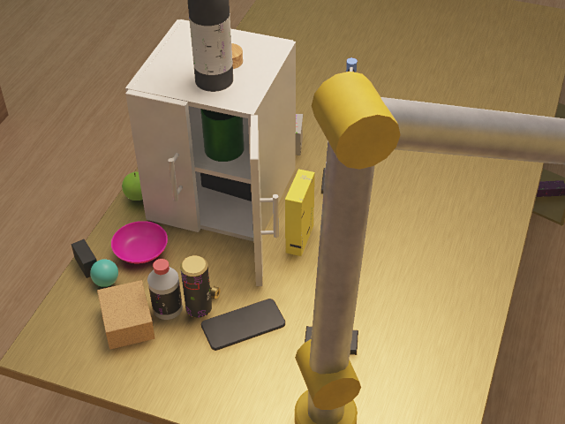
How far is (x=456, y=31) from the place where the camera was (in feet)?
8.309

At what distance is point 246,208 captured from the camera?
2025mm

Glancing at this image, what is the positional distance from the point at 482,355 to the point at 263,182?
561 mm

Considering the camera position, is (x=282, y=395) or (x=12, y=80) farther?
(x=12, y=80)

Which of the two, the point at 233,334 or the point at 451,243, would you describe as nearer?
the point at 233,334

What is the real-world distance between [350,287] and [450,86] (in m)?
1.149

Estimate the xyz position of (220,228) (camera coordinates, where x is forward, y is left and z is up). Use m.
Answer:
(1.981, 0.136, -0.036)

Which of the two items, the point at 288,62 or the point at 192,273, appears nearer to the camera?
the point at 192,273

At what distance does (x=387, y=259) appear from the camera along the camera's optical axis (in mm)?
1928

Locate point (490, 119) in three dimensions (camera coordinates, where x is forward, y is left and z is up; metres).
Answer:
(1.226, -0.281, 0.125)

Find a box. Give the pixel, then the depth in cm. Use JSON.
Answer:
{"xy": [299, 212], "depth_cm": 184.3}

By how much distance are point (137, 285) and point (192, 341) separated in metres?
0.158

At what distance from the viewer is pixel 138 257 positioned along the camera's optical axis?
1933 mm

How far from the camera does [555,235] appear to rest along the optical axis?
10.529 ft

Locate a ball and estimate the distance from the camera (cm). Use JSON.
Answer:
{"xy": [104, 273], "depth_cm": 184.2}

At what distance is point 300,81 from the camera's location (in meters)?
2.374

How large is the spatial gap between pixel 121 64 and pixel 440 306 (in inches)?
98.62

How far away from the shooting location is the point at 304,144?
2.196 meters

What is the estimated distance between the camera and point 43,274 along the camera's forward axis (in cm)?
310.2
